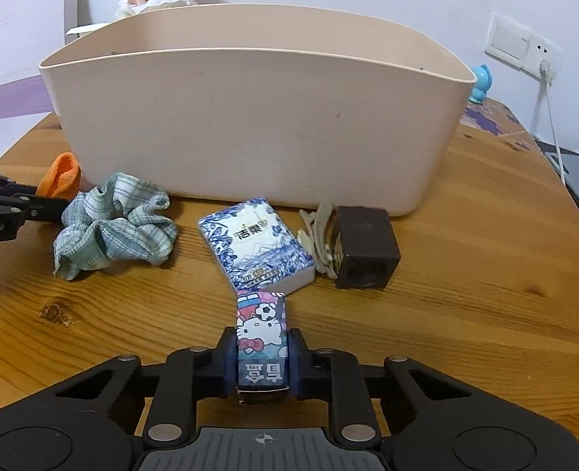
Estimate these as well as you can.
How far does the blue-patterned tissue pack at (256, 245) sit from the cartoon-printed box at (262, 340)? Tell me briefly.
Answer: I get 0.072 m.
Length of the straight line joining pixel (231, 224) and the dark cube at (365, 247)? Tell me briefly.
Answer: roughly 0.079 m
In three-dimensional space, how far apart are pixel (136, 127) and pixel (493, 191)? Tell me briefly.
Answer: That's roughly 0.325 m.
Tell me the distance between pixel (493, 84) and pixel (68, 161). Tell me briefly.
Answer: Roughly 0.693 m in a straight line.
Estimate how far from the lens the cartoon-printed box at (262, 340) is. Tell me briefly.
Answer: Roughly 0.124 m.
